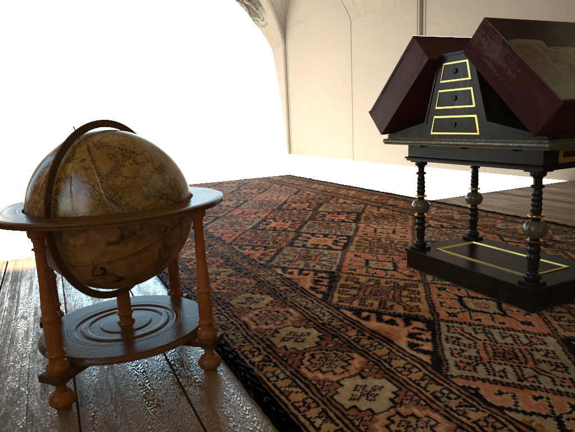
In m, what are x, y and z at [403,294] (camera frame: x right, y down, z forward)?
(0.90, 0.53, 3.87)

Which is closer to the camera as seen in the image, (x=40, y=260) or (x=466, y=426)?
(x=466, y=426)

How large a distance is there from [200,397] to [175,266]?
1.11 meters

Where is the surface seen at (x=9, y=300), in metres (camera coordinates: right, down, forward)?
(-2.37, 0.64, 4.25)

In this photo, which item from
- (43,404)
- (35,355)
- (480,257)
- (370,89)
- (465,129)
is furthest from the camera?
(370,89)

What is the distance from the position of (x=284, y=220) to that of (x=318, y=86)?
1162 centimetres

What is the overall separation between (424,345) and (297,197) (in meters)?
6.05

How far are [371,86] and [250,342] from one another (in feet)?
41.5

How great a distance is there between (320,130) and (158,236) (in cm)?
1559

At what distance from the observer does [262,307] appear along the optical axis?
3745 mm

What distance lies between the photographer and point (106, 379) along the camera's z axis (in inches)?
112

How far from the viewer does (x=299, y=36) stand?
18213mm

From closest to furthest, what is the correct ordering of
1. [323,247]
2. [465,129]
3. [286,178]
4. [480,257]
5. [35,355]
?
1. [35,355]
2. [465,129]
3. [480,257]
4. [323,247]
5. [286,178]

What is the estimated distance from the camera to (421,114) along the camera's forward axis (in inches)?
168

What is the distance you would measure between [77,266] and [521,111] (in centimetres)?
269

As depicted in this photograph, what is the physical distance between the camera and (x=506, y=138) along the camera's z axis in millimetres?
3258

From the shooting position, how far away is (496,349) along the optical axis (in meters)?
2.92

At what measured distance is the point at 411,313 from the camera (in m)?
3.49

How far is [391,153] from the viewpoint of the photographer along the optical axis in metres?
14.1

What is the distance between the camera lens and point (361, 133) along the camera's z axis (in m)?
15.3

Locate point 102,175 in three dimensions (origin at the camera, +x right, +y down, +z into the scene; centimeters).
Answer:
(-92, -25, 246)

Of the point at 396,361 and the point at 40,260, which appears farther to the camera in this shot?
the point at 396,361
